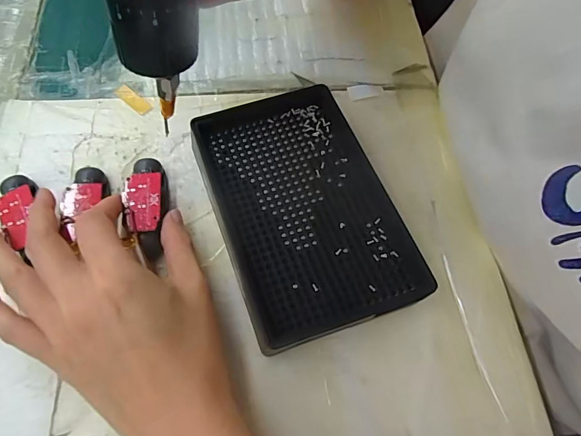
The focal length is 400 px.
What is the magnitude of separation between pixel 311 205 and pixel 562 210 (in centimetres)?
11.2

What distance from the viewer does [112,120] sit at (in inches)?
10.13

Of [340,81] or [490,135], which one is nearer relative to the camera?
[490,135]

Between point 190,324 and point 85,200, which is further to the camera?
point 85,200

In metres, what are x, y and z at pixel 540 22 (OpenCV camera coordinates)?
(0.112, -0.090, 0.197)

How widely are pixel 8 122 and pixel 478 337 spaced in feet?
1.042

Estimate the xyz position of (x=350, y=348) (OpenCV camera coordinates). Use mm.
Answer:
(30, 68, 225)

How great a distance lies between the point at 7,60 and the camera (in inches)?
10.35

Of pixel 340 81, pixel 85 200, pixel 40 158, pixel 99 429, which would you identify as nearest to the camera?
pixel 99 429

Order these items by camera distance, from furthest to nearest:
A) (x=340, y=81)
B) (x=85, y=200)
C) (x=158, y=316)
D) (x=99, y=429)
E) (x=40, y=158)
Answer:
(x=340, y=81)
(x=40, y=158)
(x=85, y=200)
(x=99, y=429)
(x=158, y=316)

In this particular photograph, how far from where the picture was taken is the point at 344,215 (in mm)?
236

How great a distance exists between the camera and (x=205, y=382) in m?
0.170

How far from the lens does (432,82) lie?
0.997ft

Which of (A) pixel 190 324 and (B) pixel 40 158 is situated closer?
(A) pixel 190 324

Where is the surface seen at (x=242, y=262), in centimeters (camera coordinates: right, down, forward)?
(-2.7, 2.3, 21.6)

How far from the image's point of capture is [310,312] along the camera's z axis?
0.693ft

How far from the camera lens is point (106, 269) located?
6.50 inches

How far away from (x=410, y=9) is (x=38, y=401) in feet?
1.234

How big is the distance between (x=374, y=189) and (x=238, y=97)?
0.114 m

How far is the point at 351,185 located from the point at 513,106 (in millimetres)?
87

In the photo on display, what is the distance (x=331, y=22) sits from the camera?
0.296 m

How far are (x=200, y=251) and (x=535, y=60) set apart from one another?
0.193 m

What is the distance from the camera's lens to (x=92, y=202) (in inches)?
8.35
